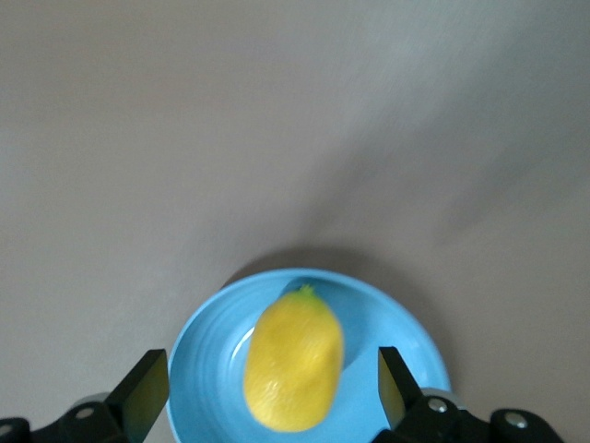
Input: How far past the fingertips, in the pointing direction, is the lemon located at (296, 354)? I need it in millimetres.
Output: 46 millimetres
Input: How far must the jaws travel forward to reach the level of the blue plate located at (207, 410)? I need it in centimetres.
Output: 8.8 centimetres
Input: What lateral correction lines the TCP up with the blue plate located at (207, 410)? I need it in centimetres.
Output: left 5.4 centimetres
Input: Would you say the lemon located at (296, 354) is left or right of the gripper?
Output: right
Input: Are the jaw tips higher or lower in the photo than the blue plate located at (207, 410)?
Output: higher
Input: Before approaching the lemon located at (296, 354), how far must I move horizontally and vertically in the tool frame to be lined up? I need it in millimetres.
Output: right 11 millimetres, down 24 millimetres
